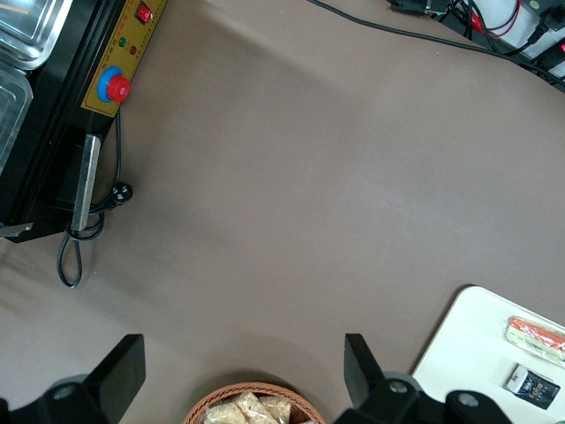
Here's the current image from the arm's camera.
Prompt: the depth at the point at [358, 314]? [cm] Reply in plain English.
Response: Measured from the camera, the point at [358, 314] is 61 centimeters away.

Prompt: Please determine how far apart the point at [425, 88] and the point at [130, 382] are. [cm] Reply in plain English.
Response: Between the point at [425, 88] and the point at [130, 382], the distance is 60 centimeters.

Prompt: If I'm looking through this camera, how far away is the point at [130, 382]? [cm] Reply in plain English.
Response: The distance between the lens and the point at [130, 382] is 12 centimeters.

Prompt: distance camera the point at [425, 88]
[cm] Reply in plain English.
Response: In camera coordinates, the point at [425, 88] has a depth of 57 centimeters.

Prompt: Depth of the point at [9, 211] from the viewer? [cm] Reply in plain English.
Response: Measured from the camera, the point at [9, 211] is 44 centimeters away.

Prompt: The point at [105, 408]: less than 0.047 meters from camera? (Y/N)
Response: N

